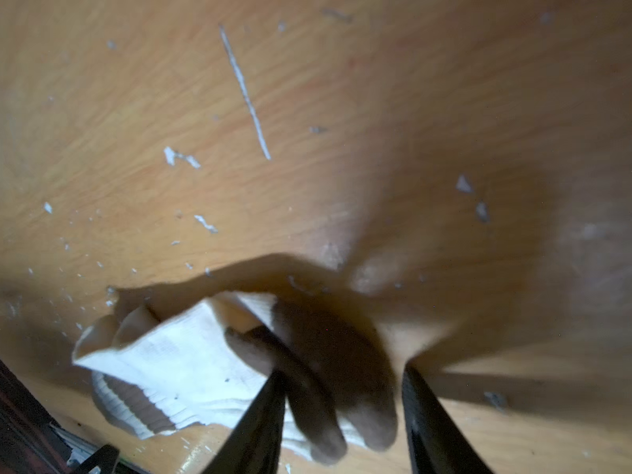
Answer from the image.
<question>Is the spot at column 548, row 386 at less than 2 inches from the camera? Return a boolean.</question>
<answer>False</answer>
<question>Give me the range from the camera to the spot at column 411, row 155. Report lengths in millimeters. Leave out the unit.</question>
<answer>62</answer>
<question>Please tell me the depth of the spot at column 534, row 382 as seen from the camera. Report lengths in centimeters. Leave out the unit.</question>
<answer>7.1</answer>
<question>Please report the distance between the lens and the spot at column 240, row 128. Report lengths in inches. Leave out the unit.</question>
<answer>3.2</answer>
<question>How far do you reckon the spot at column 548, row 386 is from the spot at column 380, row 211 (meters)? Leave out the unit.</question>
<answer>0.066</answer>
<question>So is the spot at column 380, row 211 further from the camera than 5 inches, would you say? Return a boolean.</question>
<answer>False</answer>
